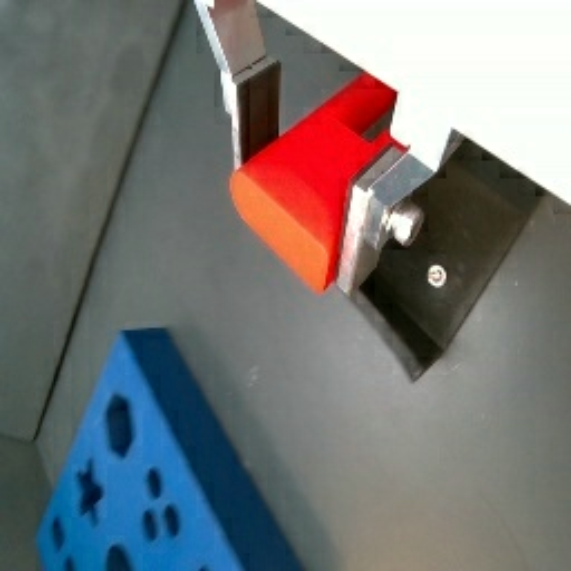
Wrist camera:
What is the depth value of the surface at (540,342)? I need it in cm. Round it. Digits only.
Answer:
19
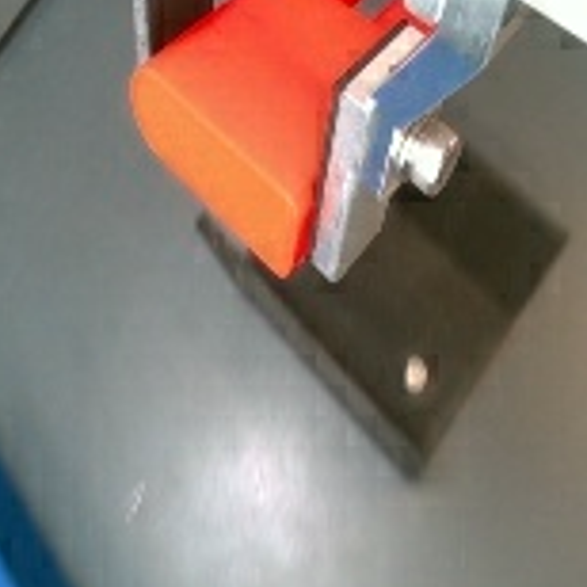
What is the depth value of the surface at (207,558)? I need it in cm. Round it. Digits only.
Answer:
30
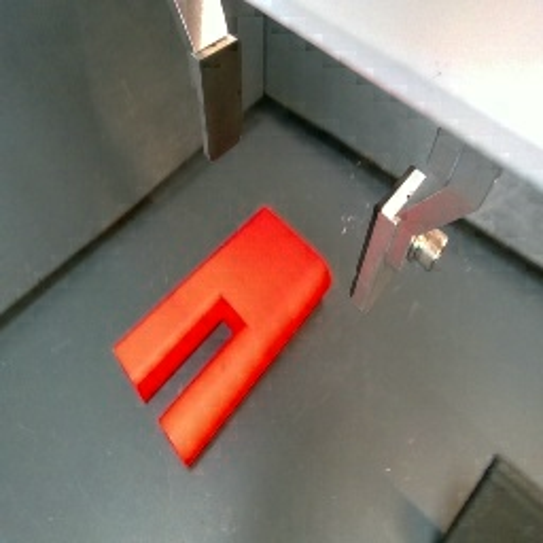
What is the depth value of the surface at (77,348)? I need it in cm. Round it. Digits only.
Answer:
17
